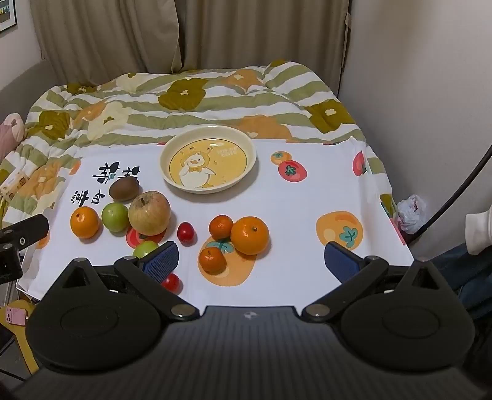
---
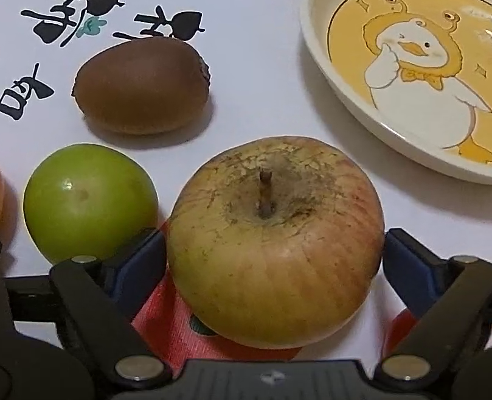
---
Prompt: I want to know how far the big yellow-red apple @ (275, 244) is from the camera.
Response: 0.123 m

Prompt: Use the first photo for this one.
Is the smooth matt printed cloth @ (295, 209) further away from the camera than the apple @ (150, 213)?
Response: Yes

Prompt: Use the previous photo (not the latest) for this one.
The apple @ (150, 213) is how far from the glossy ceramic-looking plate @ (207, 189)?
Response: 0.109 m

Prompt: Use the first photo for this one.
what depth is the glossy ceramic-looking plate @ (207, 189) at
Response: 0.384 m

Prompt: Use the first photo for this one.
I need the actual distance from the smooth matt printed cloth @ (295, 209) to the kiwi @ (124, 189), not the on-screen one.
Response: 0.320 m

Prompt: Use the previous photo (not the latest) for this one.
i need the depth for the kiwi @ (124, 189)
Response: 0.389 m

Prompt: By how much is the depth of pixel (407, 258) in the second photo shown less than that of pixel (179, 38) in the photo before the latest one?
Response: 0.968 m

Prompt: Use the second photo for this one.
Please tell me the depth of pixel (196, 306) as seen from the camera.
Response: 0.126 m

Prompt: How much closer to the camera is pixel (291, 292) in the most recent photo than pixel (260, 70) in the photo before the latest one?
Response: 1.130 m

